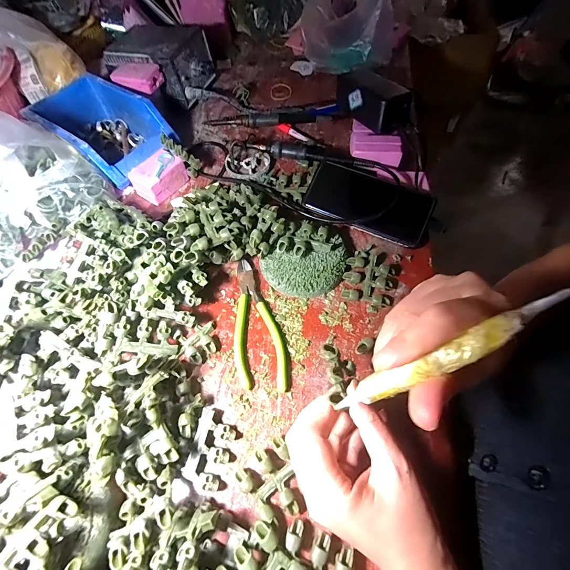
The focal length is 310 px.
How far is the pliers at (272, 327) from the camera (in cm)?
34.9
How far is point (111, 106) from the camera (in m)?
0.429
